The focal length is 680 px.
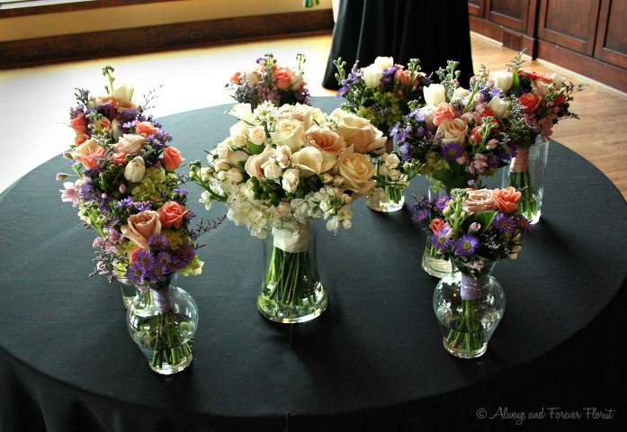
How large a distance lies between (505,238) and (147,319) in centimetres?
64

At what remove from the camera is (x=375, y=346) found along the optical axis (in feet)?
4.24

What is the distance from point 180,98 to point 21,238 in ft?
11.4

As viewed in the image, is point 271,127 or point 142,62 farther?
point 142,62

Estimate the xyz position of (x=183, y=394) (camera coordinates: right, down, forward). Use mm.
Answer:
(-226, 311, 1190)

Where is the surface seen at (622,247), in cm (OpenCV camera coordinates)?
(71, 7, 156)

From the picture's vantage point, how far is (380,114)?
1.71 meters

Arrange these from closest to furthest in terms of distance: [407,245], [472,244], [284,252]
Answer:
1. [472,244]
2. [284,252]
3. [407,245]

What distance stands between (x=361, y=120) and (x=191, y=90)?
13.7ft

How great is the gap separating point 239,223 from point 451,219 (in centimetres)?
38

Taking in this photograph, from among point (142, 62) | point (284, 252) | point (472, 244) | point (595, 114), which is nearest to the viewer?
point (472, 244)

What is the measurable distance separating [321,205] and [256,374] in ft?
1.10

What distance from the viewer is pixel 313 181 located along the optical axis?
3.87ft

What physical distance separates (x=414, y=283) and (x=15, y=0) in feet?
19.0

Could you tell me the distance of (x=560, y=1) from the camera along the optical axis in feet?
17.1

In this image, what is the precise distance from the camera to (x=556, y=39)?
5332mm

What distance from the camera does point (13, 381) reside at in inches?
52.3

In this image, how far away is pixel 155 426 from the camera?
46.3 inches

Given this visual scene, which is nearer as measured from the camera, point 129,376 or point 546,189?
point 129,376

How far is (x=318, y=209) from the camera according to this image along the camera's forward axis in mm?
1177

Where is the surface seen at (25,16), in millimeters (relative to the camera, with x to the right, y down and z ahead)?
(-2522, -1746, 5984)

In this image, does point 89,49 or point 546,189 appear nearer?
point 546,189

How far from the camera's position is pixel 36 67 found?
6.00 meters
